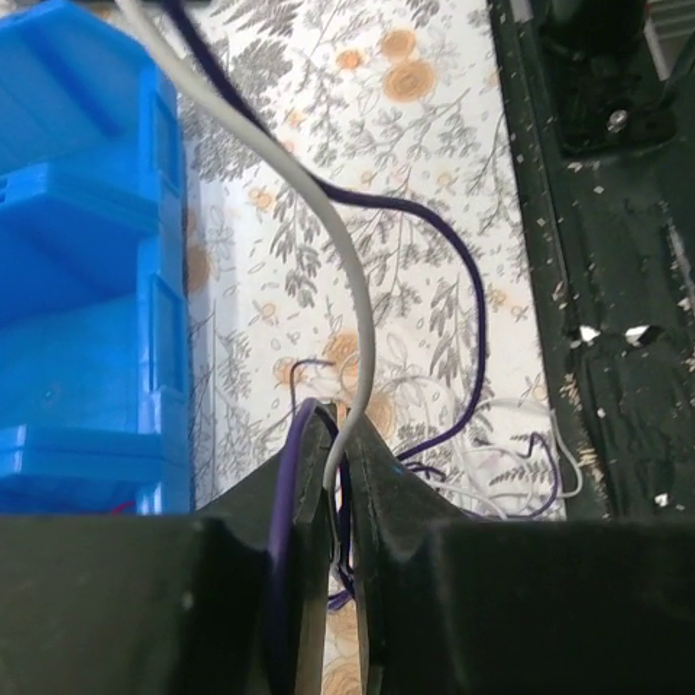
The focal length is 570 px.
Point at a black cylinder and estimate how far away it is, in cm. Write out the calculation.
Pixel: (584, 28)
Edge pixels: (543, 28), (642, 28)
Size in the image = 642 − 543 = 99 px
Real size ≈ 6.3 cm
Distance from the camera = focal length × real size / size in the image = 570 × 6.3 / 99 = 36.3 cm
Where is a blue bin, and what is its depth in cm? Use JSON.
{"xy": [44, 362], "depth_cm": 39.9}
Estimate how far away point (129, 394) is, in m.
0.373
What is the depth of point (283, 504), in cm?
8.2
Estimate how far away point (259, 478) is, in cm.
9.5
